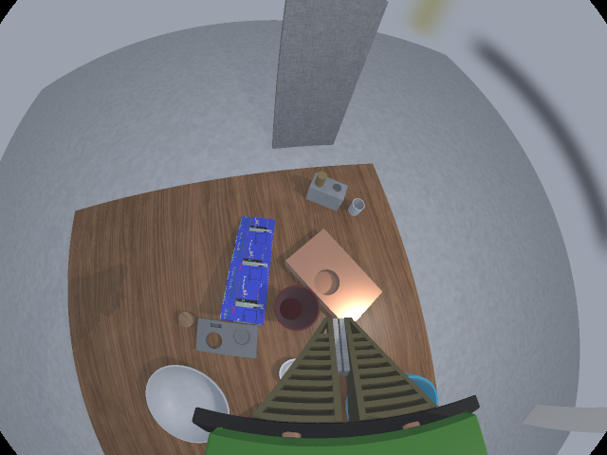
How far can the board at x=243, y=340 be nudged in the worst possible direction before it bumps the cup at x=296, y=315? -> About 4.6 cm
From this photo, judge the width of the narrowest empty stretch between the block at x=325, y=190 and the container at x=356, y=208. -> About 2.4 cm
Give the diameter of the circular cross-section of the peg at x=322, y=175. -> About 2.1 cm
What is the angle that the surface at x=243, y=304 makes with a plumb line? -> About 71°
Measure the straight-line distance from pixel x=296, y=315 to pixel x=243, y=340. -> About 11.9 cm
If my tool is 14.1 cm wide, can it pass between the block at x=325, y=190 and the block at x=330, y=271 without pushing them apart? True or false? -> False
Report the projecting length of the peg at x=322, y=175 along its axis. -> About 3.1 cm
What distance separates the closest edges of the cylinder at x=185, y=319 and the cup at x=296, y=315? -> About 16.6 cm
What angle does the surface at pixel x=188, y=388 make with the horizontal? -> About 1°
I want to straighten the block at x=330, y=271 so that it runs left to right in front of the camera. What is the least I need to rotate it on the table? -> About 48°
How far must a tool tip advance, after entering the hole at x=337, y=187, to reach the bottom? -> About 2.0 cm
